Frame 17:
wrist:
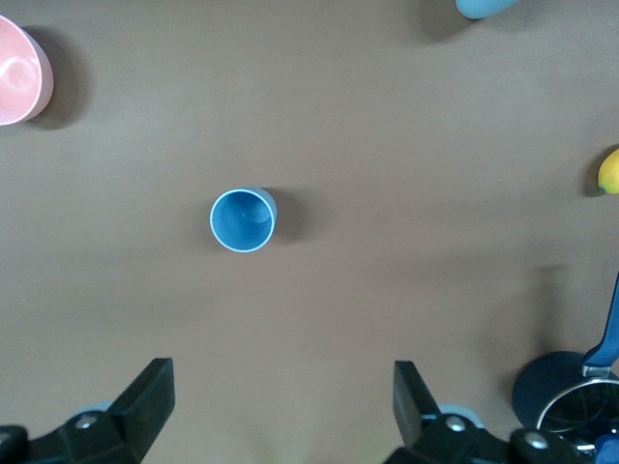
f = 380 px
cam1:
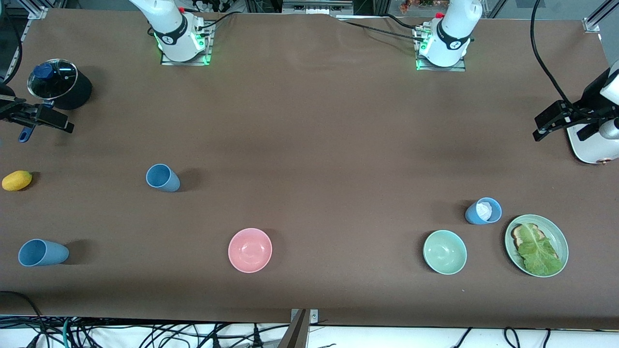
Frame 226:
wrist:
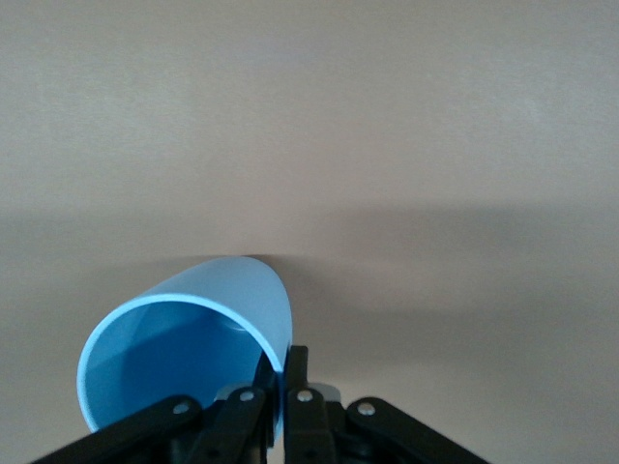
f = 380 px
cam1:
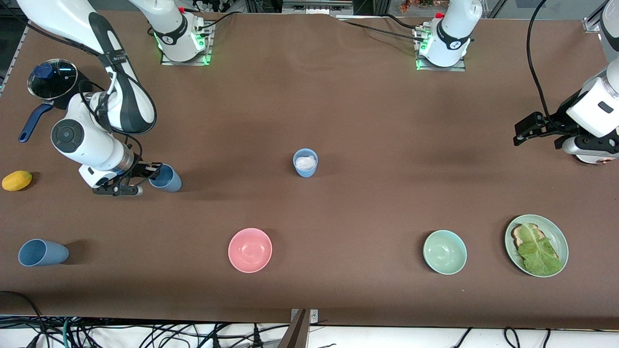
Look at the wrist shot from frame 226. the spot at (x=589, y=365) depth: 9.8 in
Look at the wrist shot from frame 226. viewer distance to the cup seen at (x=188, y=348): 8.1 in
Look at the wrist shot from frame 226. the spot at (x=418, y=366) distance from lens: 9.8 in
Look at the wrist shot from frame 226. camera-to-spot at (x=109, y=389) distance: 5.7 in
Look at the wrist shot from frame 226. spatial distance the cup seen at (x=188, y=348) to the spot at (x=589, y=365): 10.2 in
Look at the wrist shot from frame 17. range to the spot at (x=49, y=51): 20.3 in
